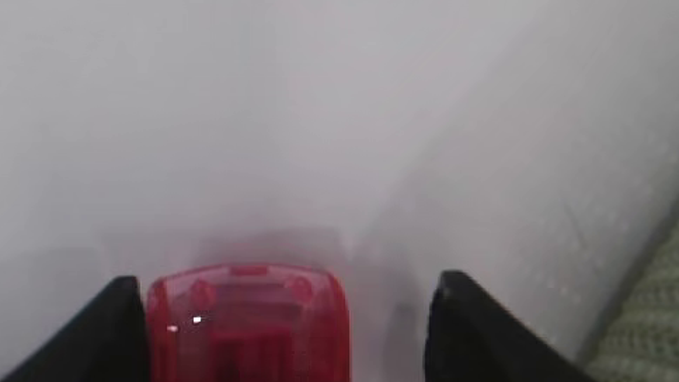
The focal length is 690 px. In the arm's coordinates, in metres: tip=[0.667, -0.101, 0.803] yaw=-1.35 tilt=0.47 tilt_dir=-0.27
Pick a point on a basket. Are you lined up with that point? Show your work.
Basket: at (676, 358)
Spot straight below the gripper: (280, 289)
Error right in the picture ≈ 0.066 m
Error up in the picture ≈ -0.012 m
Picture right, in the arm's axes = (cos(yaw), sin(yaw)) = (cos(-1.35), sin(-1.35)) = (0.219, -0.976)
Picture up, in the arm's axes = (-sin(yaw), cos(yaw)) = (0.976, 0.219)
Move = error right × picture right + error up × picture up = 0.066 × (0.219, -0.976) + (-0.012) × (0.976, 0.219) = (0.003, -0.067) m
Goal = tip + move = (0.667, -0.101) + (0.003, -0.067) = (0.670, -0.168) m
Distance to move = √(0.003² + (-0.067)²) = 0.067 m
Lined up (within 0.02 m)? 0.067 ≥ 0.02, so no
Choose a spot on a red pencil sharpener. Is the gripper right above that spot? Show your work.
Red pencil sharpener: at (249, 379)
Spot straight below the gripper: (280, 289)
Error right in the picture ≈ -0.006 m
Error up in the picture ≈ -0.016 m
Picture right, in the arm's axes = (cos(yaw), sin(yaw)) = (cos(-1.35), sin(-1.35)) = (0.219, -0.976)
Picture up, in the arm's axes = (-sin(yaw), cos(yaw)) = (0.976, 0.219)
Move = error right × picture right + error up × picture up = -0.006 × (0.219, -0.976) + (-0.016) × (0.976, 0.219) = (-0.017, 0.002) m
Goal = tip + move = (0.667, -0.101) + (-0.017, 0.002) = (0.650, -0.099) m
Distance to move = √((-0.017)² + 0.002²) = 0.017 m
Lined up (within 0.02 m)? 0.017 < 0.02, so yes
